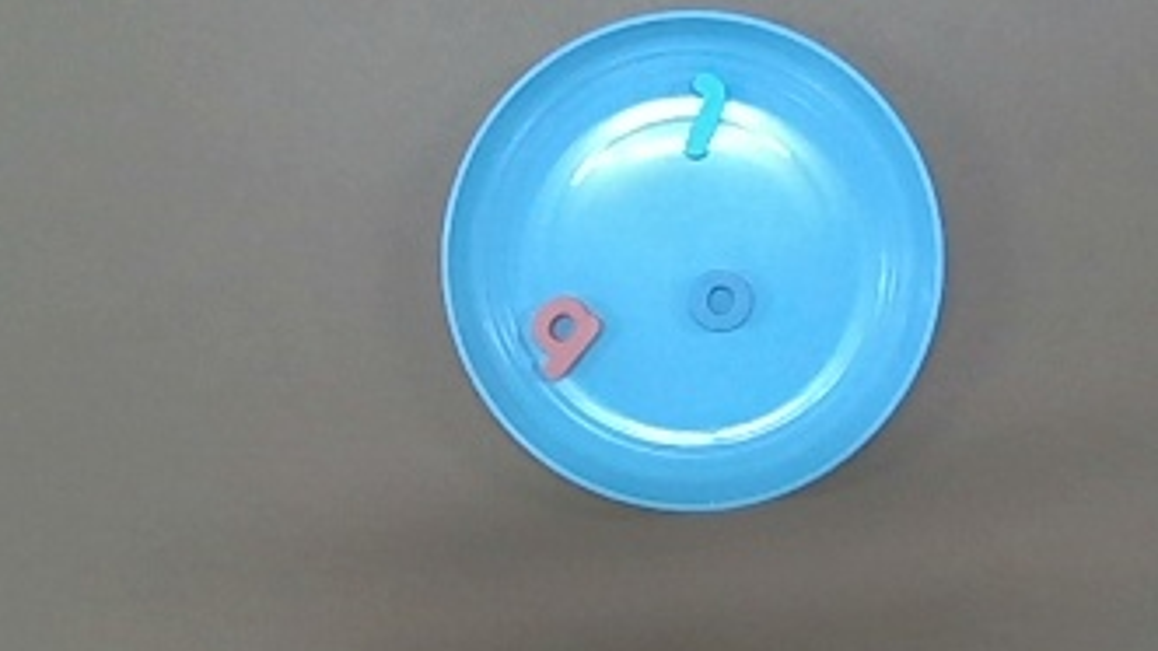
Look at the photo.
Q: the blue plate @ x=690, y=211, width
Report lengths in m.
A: Approximately 0.197m.
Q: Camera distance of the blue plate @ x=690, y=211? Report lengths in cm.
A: Approximately 55.1cm.
